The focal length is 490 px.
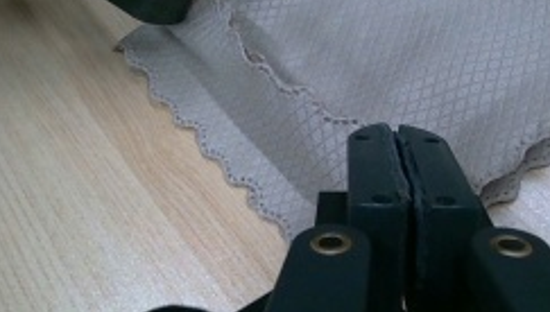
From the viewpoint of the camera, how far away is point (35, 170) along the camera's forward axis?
165 mm

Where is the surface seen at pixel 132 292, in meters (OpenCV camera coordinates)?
(-0.036, 0.035, 0.133)

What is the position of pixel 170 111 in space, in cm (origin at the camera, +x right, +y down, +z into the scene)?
(-3.2, -1.4, 16.1)

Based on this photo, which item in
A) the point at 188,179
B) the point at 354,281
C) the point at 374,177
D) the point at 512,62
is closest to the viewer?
the point at 354,281

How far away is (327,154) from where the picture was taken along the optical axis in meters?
0.115

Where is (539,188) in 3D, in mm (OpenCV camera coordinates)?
(64, 8, 111)

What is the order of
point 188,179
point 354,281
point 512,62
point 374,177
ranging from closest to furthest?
1. point 354,281
2. point 374,177
3. point 512,62
4. point 188,179

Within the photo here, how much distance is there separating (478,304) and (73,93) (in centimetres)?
15.4

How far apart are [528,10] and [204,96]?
10.0 cm

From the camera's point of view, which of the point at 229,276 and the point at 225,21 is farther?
the point at 225,21

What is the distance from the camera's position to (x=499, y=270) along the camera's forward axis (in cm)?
6.1

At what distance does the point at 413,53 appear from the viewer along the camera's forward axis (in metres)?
0.132

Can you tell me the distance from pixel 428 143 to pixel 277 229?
4.8 centimetres

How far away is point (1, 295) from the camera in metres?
0.146

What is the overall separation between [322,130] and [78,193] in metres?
0.080

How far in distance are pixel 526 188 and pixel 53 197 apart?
0.133 meters

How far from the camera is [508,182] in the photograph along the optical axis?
10.3 cm

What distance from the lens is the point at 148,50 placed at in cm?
17.2

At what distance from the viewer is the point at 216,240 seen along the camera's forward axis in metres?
0.133

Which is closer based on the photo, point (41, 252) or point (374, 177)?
point (374, 177)

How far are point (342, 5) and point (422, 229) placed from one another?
3.88 inches

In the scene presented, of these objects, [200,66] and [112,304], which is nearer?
[112,304]

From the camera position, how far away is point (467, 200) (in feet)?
0.240
